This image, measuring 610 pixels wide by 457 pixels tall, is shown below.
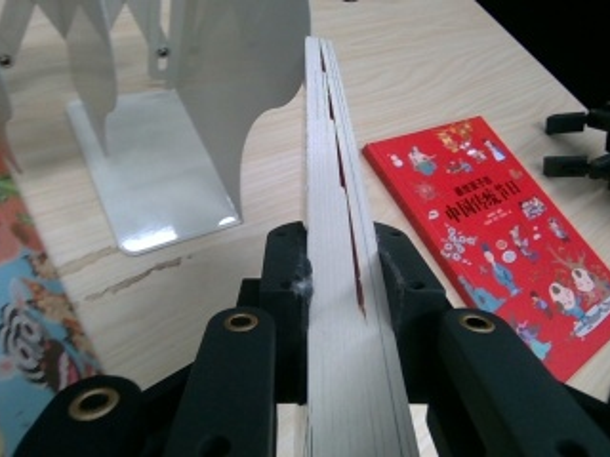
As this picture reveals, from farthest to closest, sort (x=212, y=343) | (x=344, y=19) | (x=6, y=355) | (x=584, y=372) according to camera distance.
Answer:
(x=344, y=19) → (x=584, y=372) → (x=6, y=355) → (x=212, y=343)

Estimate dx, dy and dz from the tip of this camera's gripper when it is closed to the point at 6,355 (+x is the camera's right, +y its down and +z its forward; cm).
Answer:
(-12.1, 4.2, 4.0)

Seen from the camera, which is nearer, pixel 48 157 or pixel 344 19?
pixel 48 157

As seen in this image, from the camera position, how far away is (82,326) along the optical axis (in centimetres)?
22.9

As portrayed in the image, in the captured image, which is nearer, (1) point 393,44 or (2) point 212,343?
(2) point 212,343

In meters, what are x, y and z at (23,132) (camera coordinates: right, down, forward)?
(-0.193, -0.066, 0.276)

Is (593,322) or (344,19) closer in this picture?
(593,322)

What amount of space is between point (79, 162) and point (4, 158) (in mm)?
42

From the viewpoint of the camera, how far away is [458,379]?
6.5cm

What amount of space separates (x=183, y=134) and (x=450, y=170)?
0.245m

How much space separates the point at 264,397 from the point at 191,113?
0.308 metres

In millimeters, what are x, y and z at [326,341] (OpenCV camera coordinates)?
(4, 21, 76)

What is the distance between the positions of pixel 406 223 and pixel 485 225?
0.248 feet

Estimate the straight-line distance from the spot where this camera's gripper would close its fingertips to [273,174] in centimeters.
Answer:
22.8

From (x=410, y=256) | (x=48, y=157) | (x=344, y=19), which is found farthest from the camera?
(x=344, y=19)

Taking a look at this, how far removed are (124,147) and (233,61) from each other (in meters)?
0.105

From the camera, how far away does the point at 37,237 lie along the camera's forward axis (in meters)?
0.239

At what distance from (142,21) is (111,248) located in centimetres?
15.9

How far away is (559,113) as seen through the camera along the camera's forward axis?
0.553 m

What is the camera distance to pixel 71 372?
18.9 cm

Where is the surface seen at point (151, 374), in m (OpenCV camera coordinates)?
(-0.086, 0.082, 0.229)

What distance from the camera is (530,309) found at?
338mm

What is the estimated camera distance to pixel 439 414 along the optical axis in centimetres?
7.2

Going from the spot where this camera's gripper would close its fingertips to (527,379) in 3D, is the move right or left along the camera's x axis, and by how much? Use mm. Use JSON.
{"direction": "right", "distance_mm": 23}

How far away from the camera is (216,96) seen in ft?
0.943

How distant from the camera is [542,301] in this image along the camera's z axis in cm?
34.7

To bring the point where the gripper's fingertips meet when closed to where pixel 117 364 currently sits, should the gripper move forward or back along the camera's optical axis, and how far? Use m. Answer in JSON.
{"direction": "forward", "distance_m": 0.113}
